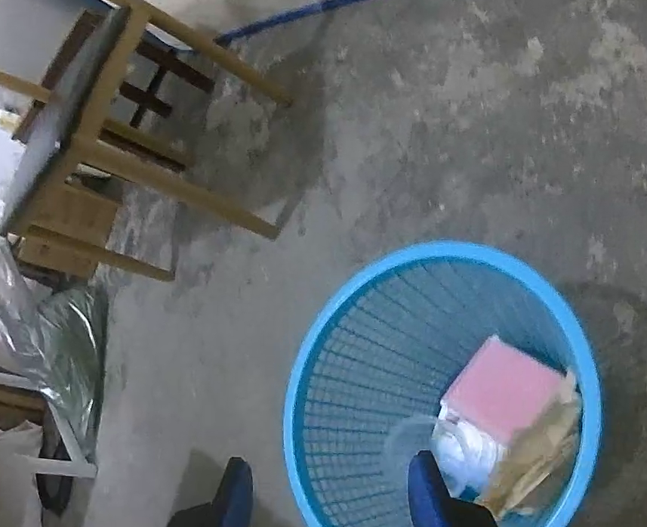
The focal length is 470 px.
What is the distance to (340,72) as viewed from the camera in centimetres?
86.9

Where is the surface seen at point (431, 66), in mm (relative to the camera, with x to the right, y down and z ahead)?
(174, -333, 712)

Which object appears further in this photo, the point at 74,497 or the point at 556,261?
the point at 74,497

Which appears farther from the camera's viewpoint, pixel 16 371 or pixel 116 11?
pixel 16 371

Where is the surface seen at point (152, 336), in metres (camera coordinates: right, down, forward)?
(-0.397, 0.158, 1.017)

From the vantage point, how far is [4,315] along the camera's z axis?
1132mm

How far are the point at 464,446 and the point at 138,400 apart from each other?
0.814 meters

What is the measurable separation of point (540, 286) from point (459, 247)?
6.7 cm

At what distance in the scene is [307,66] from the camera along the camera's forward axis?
0.950m

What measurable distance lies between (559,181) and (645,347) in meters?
0.220

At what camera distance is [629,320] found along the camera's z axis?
1.309 feet

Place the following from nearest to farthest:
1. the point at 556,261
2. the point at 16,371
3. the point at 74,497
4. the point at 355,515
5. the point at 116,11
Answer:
the point at 355,515, the point at 556,261, the point at 116,11, the point at 74,497, the point at 16,371

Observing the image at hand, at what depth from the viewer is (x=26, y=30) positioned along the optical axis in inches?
48.33

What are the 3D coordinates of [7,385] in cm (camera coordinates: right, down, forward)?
(-124.3, 41.2, 147.6)

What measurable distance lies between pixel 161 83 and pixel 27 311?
0.881 m

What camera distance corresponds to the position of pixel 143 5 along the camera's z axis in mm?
683

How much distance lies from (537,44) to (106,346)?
1.221 m

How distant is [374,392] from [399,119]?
1.522 feet

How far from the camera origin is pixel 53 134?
1.937 ft

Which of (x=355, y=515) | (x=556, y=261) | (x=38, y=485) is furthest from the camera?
(x=38, y=485)

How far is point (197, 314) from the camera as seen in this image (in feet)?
2.977

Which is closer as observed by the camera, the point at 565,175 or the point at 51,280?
the point at 565,175

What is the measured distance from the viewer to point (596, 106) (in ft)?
1.629
